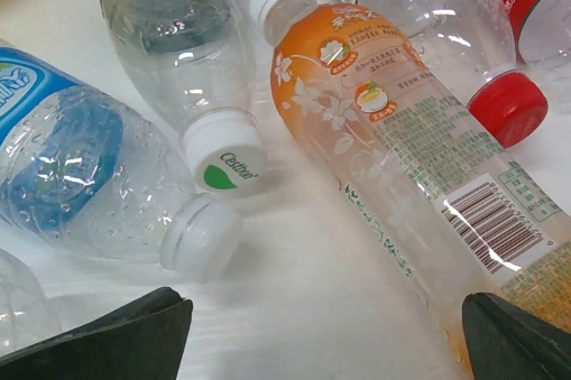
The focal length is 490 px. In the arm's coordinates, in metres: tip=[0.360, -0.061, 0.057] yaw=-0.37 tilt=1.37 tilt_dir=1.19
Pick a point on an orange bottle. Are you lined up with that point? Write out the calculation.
Orange bottle: at (454, 191)
Where the gripper would land if it went straight down: (317, 351)
Gap right in the image: about 0.044 m
Gap up in the image: about 0.039 m
Image right, in the arm's axes = (cos(yaw), sin(yaw)) = (cos(-0.37), sin(-0.37)) = (0.932, -0.362)
Image up, in the arm's axes = (-sin(yaw), cos(yaw)) = (0.362, 0.932)
Move = gap right * image right + gap up * image up = 0.044 * (0.932, -0.362) + 0.039 * (0.362, 0.932) = (0.055, 0.020) m
New position = tip + move = (0.360, -0.061) + (0.055, 0.020) = (0.415, -0.041) m
Length of the move = sqrt(0.055^2 + 0.020^2) = 0.059 m
Lined up (within 0.02 m)? 0.059 >= 0.02, so no
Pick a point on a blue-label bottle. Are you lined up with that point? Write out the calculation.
Blue-label bottle: at (29, 145)
Where the gripper would land if it went straight down: (317, 351)
Gap right in the image: about -0.104 m
Gap up in the image: about 0.055 m
Image right, in the arm's axes = (cos(yaw), sin(yaw)) = (cos(-0.37), sin(-0.37)) = (0.932, -0.362)
Image up, in the arm's axes = (-sin(yaw), cos(yaw)) = (0.362, 0.932)
Move = gap right * image right + gap up * image up = -0.104 * (0.932, -0.362) + 0.055 * (0.362, 0.932) = (-0.077, 0.089) m
New position = tip + move = (0.360, -0.061) + (-0.077, 0.089) = (0.283, 0.028) m
Length of the move = sqrt((-0.077)^2 + 0.089^2) = 0.118 m
Lined up (within 0.02 m)? 0.118 >= 0.02, so no
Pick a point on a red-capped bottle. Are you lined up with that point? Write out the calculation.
Red-capped bottle: at (463, 51)
Where the gripper would land if it went straight down: (317, 351)
Gap right in the image: about 0.065 m
Gap up in the image: about 0.131 m
Image right, in the arm's axes = (cos(yaw), sin(yaw)) = (cos(-0.37), sin(-0.37)) = (0.932, -0.362)
Image up, in the arm's axes = (-sin(yaw), cos(yaw)) = (0.362, 0.932)
Move = gap right * image right + gap up * image up = 0.065 * (0.932, -0.362) + 0.131 * (0.362, 0.932) = (0.108, 0.099) m
New position = tip + move = (0.360, -0.061) + (0.108, 0.099) = (0.468, 0.038) m
Length of the move = sqrt(0.108^2 + 0.099^2) = 0.147 m
Lined up (within 0.02 m)? 0.147 >= 0.02, so no
